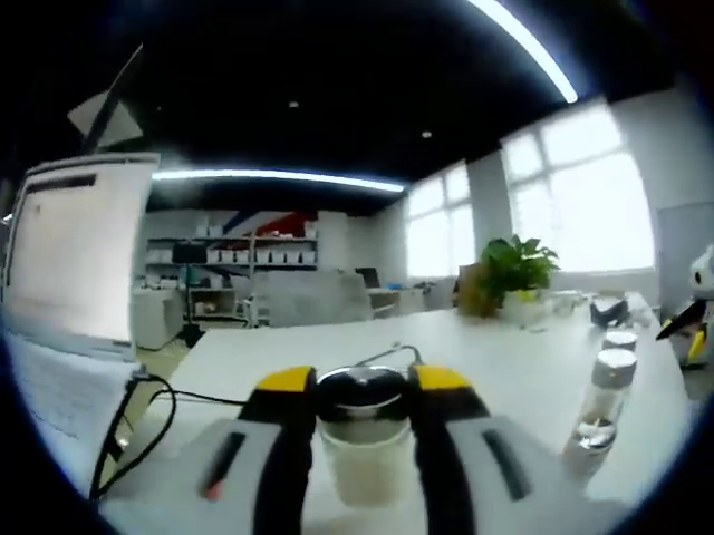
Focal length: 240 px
Estimate the distance between the camera and pixel x=380, y=289. In metres, please.
3.35 m
How far back from the lens is pixel x=432, y=333 in metres?
0.79 m
i need the depth for pixel x=304, y=273
In metres, please.
1.40 m
How far is pixel x=473, y=217 from where the picture was taken in metres?
3.00 m
